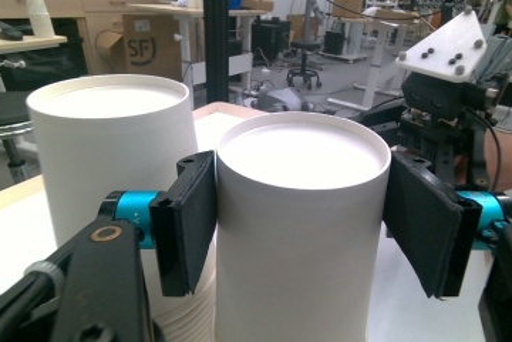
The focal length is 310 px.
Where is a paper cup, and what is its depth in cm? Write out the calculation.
Pixel: (303, 161)
Edge pixels: (219, 226), (378, 228)
Size in the image = sqrt((378 - 219)^2 + (228 - 226)^2) = 159 px
Real size: about 4.7 cm
Distance = focal length * real size / size in the image = 310 * 4.7 / 159 = 9.2 cm
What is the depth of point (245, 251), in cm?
8.6
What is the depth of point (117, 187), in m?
0.105
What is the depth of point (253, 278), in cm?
8.8
